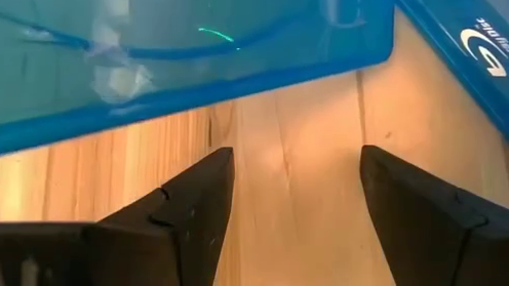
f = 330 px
- How far does the hand have to reach forward to get level with the blue case at pixel (128,19)? (Unit: inches)
= 2
- How far left or right of the fingertips is the blue case at pixel (128,19)? (Unit: inches)
= left by 3
